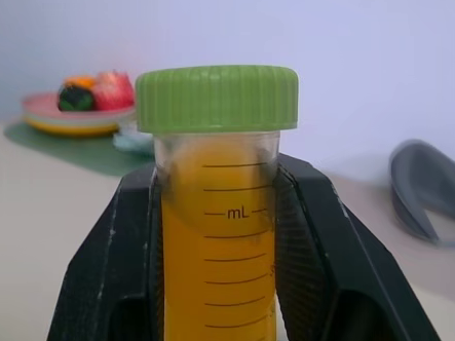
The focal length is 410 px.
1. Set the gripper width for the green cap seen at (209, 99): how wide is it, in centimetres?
1.2
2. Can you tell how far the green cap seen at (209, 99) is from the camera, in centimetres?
7.6
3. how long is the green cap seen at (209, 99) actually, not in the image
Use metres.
0.033
